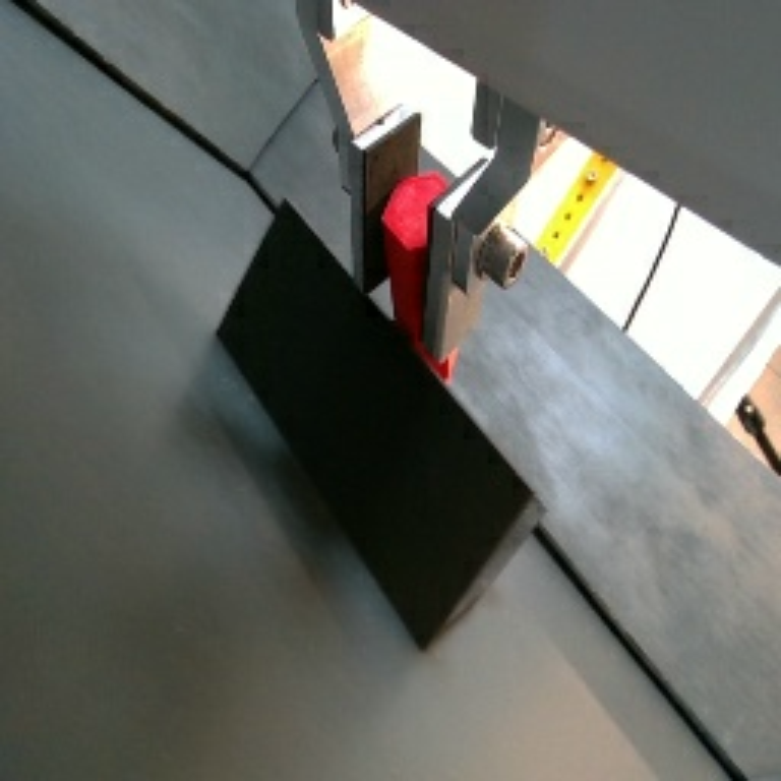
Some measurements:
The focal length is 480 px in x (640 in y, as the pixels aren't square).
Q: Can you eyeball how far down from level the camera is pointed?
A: 11 degrees
